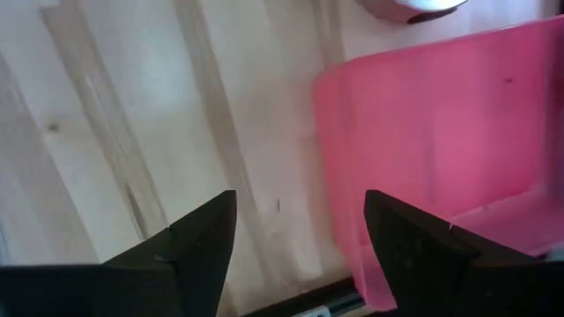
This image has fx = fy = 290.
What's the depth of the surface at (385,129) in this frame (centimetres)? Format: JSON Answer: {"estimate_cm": 25.7}
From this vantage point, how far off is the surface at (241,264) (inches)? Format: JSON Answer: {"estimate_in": 10.0}
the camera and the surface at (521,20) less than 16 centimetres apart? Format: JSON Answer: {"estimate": false}
